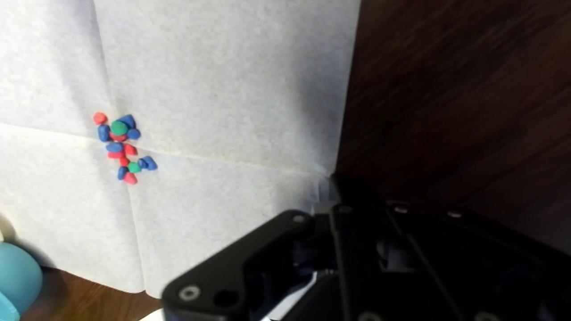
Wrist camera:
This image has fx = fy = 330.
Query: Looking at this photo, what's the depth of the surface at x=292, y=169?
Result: About 170 mm
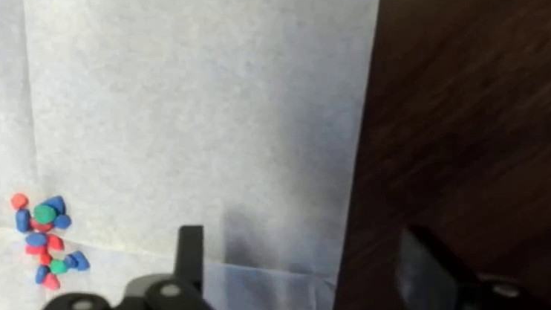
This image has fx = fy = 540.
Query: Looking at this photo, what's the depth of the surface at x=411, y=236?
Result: About 162 mm
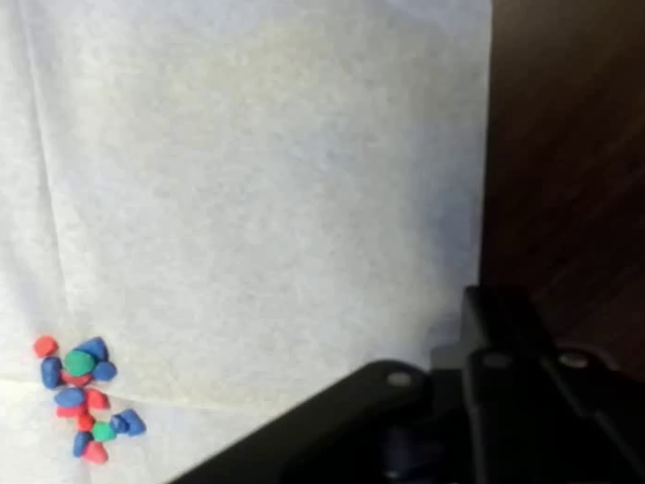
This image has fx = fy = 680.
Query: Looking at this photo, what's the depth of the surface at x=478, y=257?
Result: About 174 mm
